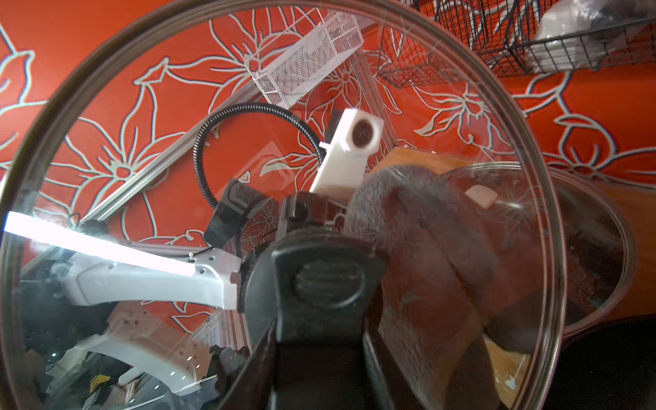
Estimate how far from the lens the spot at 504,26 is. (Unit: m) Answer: About 0.374 metres.
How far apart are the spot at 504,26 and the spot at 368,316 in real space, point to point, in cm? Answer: Roughly 50.8 centimetres.
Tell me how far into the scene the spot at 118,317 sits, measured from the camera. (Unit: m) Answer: 0.310 metres from the camera.
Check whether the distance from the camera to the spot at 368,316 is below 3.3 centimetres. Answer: no
